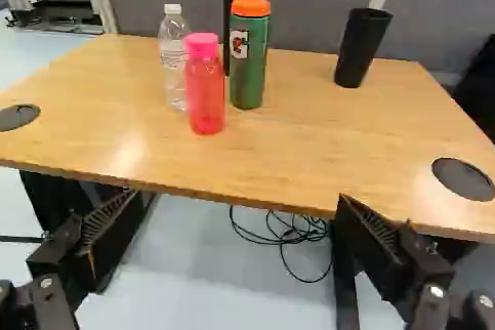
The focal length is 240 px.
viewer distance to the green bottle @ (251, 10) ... 40 cm
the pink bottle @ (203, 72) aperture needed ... 6 cm
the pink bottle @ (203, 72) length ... 17 cm
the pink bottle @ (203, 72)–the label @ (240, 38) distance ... 11 cm
